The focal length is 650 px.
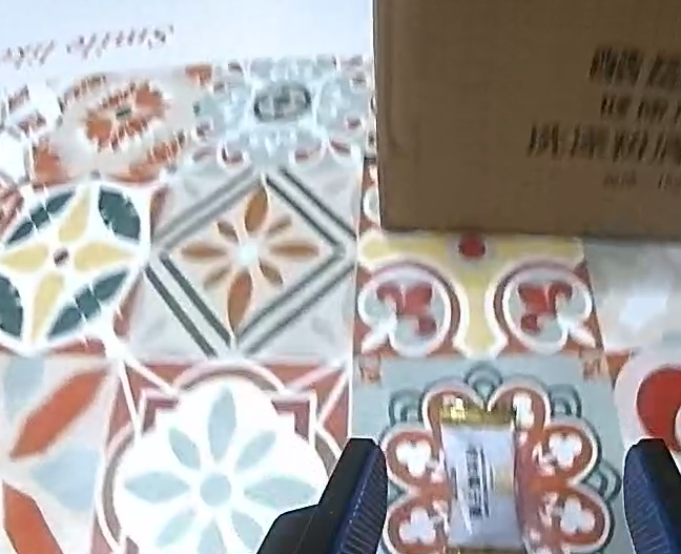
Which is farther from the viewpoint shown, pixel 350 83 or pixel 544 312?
pixel 350 83

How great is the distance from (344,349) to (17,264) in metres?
0.162

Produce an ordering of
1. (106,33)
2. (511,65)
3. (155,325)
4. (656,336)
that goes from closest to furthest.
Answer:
(511,65) → (656,336) → (155,325) → (106,33)

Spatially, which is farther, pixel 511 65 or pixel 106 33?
pixel 106 33

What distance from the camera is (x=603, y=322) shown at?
0.738ft

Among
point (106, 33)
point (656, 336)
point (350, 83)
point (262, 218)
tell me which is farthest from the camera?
point (106, 33)

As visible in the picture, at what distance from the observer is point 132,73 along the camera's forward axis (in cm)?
35.9

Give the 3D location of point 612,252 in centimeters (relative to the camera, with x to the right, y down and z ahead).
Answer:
(10.9, -1.0, 24.5)

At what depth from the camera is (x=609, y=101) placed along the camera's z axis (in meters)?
0.190

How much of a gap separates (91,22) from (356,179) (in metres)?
0.264

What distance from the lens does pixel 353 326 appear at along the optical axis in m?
0.236

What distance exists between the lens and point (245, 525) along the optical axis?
19.4 centimetres

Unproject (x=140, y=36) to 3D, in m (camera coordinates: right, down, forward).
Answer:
(-0.136, -0.152, 0.387)

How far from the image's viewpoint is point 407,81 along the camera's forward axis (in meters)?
0.196

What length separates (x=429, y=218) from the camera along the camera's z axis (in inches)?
9.75

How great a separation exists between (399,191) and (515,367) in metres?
0.077

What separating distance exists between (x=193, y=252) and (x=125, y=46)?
7.62 inches

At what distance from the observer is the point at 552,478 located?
19.1 cm

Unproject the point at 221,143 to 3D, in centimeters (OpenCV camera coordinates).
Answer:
(-6.0, -6.4, 30.7)

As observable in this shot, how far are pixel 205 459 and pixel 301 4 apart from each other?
11.62 inches

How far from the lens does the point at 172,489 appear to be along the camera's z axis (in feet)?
0.667

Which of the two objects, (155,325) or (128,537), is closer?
(128,537)

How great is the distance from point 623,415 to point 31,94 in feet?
1.219
